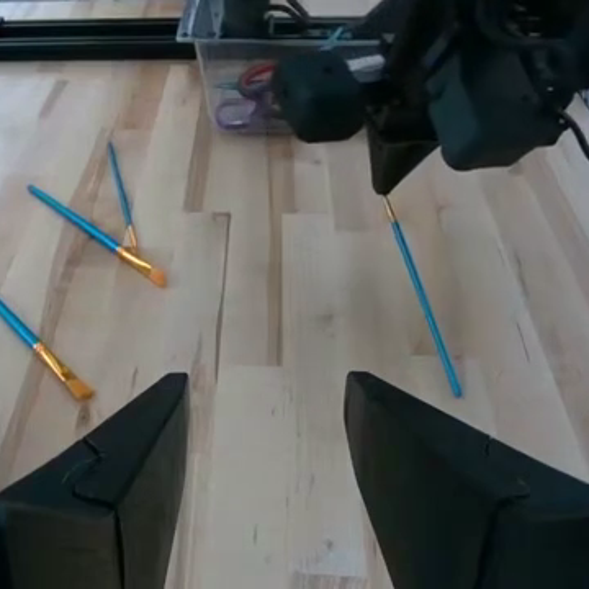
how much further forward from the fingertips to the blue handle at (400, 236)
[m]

Only counting the approach direction, the blue handle at (400, 236) is forward of the fingertip plane by 0.332 m.

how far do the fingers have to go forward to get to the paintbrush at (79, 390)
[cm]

In the pointing direction, the distance still to close between the jaws and the paintbrush at (79, 390) is 21.3 cm.

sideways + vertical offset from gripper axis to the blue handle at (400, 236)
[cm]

Aligning the claw with the blue handle at (400, 236) in the gripper frame takes 13.7 cm to the right and 4.4 cm down.

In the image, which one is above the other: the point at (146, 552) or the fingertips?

In the image, the fingertips are above the point at (146, 552).

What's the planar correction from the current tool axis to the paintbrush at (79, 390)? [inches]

In the gripper's own frame, pointing the fingers straight at the paintbrush at (79, 390) calls for a shift of 4.1 in to the left and 4.8 in down.

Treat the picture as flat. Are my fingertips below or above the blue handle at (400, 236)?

In the picture, the fingertips are below the blue handle at (400, 236).

